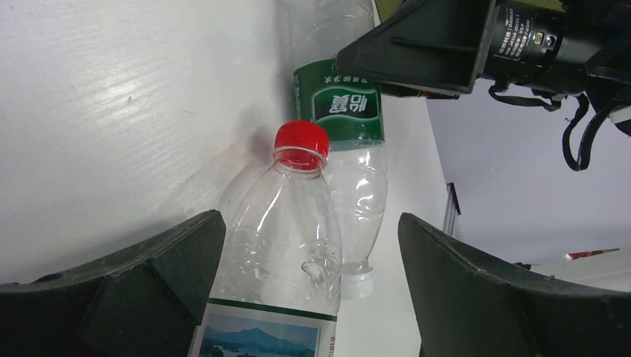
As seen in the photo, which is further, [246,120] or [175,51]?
[246,120]

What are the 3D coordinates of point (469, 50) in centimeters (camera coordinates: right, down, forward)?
(9.0, -7.9, 19.2)

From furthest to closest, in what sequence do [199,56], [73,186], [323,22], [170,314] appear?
[323,22]
[199,56]
[73,186]
[170,314]

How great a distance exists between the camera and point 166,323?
9.6cm

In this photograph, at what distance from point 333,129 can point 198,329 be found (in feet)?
0.443

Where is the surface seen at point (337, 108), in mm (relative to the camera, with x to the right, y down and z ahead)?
(11, -48, 208)

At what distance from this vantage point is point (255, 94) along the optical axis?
21.2cm

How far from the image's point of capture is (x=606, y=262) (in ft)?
1.417

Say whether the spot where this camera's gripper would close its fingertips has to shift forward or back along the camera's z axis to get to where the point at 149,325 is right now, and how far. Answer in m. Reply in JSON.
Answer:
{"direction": "back", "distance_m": 0.062}

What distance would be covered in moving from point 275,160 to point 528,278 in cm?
14.1

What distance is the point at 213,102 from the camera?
0.181 metres

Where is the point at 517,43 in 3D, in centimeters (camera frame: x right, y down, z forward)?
(13.6, -9.6, 22.0)

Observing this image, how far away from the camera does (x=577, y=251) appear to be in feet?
2.669

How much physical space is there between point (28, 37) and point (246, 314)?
128mm

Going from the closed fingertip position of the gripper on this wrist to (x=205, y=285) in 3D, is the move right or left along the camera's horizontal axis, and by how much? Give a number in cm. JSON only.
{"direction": "left", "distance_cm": 4.0}

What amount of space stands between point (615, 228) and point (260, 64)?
91.3 centimetres

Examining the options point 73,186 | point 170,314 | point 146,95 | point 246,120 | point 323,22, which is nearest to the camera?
point 170,314

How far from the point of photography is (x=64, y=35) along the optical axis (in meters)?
0.121

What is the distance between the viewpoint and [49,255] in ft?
0.362

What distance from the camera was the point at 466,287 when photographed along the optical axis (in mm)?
78

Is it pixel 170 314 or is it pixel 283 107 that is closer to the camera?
pixel 170 314

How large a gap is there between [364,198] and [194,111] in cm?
11.8

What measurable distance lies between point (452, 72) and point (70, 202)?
0.669ft

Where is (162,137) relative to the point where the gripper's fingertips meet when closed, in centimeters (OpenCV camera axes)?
(-7.0, -3.8, 0.2)

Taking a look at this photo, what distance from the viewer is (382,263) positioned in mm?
365

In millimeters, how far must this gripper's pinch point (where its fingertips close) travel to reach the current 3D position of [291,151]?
48
